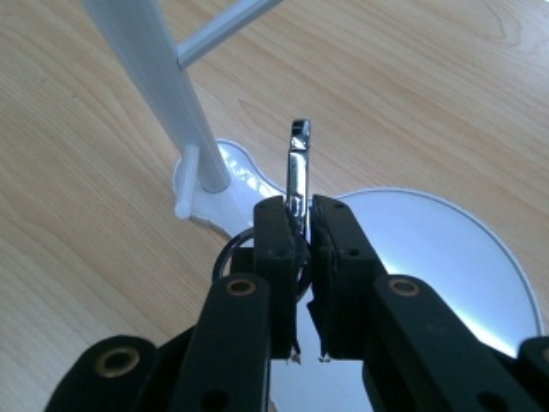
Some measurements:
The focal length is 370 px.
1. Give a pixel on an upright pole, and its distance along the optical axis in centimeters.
(153, 78), 13.0 cm
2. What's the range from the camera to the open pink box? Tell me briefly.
I can't tell, because I don't see any open pink box.
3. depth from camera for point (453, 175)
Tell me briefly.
About 25.8 cm.
